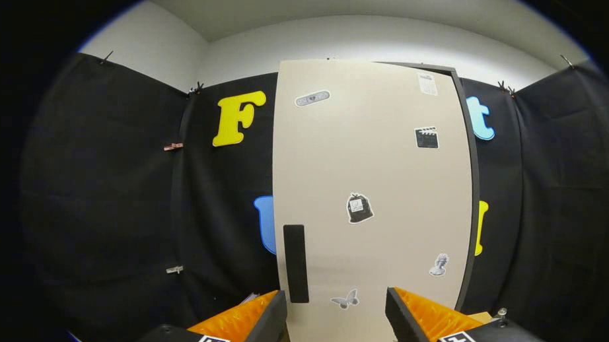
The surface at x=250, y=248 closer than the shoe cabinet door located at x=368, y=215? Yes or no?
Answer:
No.
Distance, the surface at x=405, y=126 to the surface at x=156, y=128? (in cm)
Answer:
108.4 cm or so.
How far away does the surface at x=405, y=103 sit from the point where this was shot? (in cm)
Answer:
The depth is 32.1 cm.
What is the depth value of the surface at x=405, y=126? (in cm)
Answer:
Roughly 31.4 cm from the viewpoint.
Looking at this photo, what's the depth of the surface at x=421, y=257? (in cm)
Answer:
Depth: 28.0 cm.
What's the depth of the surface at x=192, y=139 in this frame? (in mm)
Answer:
Around 1023 mm.
